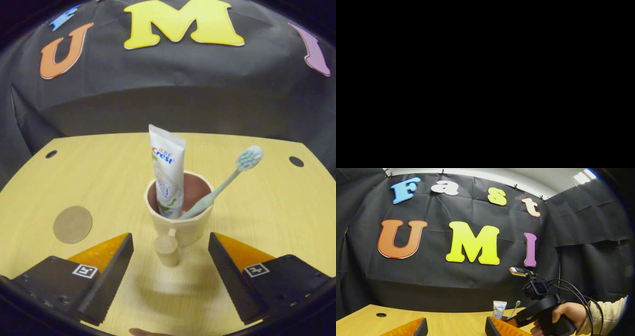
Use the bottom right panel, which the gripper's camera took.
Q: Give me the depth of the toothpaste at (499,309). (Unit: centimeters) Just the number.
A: 35.2
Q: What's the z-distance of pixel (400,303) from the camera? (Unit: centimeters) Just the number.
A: 44.4
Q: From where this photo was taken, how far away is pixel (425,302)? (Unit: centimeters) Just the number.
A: 51.3
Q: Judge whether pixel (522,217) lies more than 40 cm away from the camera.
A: yep
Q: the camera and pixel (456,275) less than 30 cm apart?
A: nope
